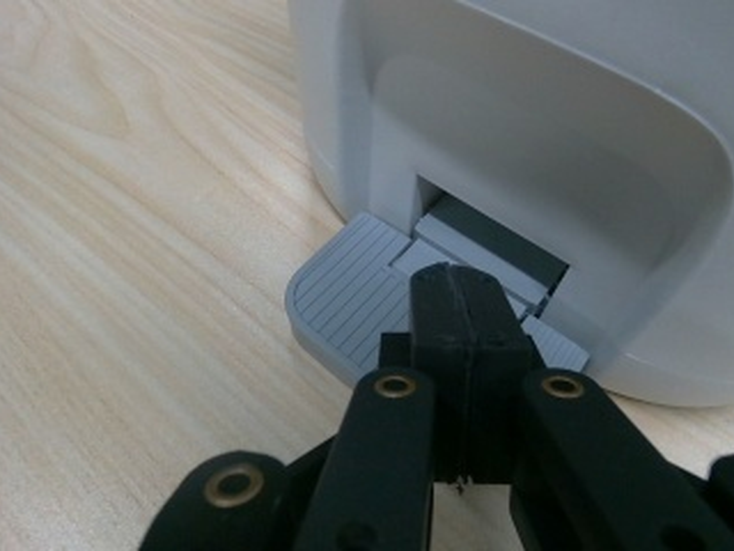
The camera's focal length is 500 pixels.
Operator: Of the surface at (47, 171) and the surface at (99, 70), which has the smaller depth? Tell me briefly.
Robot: Closer: the surface at (47, 171)
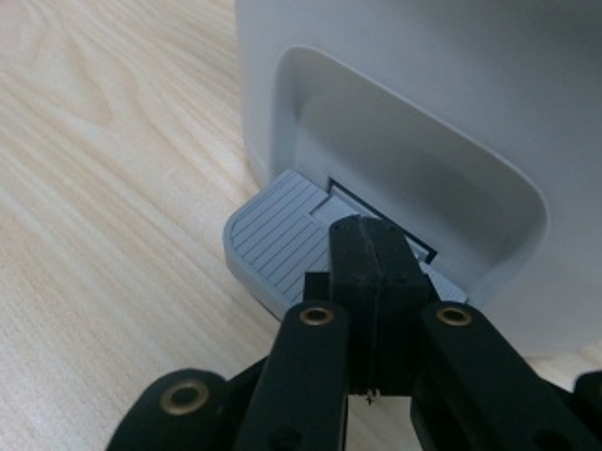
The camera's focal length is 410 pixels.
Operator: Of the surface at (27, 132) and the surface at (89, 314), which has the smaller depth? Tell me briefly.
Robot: Closer: the surface at (89, 314)
